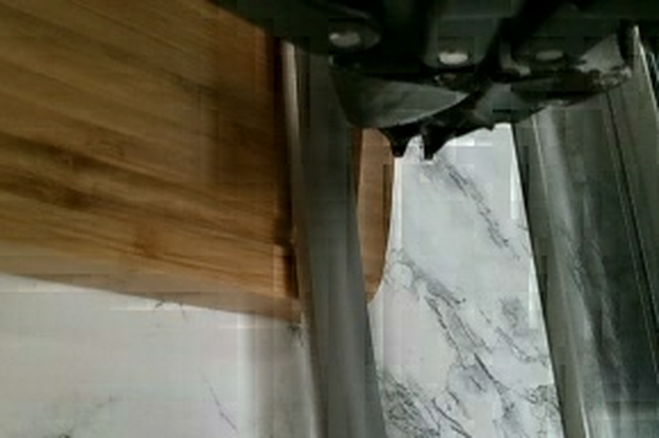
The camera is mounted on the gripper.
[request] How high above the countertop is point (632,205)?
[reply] roughly 3.3 cm
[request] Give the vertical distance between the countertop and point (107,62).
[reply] roughly 2.0 cm
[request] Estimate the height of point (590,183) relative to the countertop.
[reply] roughly 1.8 cm
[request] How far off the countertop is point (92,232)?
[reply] roughly 1.9 cm
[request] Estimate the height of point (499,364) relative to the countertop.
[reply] roughly 0.0 cm
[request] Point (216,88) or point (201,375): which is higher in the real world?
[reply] point (216,88)
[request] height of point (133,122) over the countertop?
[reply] roughly 2.0 cm
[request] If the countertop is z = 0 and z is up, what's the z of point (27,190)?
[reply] roughly 1.9 cm
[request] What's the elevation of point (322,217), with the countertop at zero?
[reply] roughly 3.3 cm
